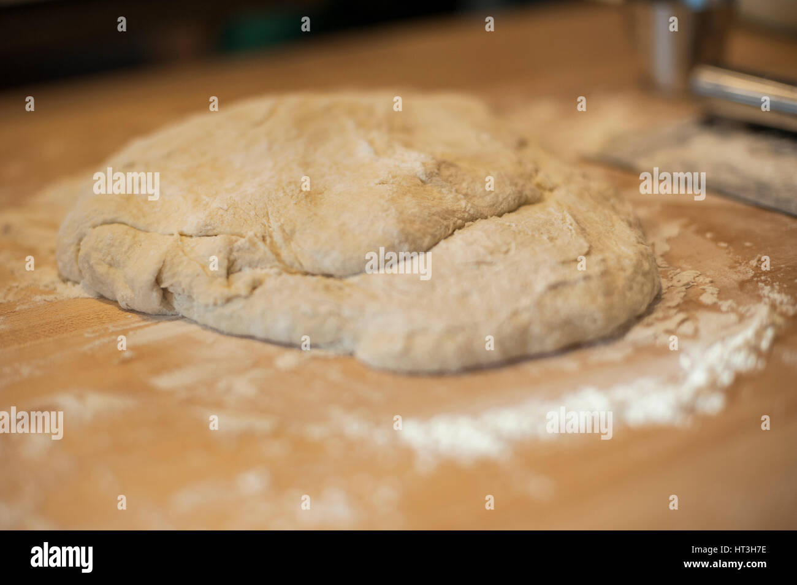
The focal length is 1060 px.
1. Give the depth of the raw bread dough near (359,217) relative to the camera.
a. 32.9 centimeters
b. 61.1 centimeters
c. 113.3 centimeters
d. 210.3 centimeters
b. 61.1 centimeters
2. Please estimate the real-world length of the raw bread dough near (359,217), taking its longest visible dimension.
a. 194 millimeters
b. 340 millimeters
b. 340 millimeters
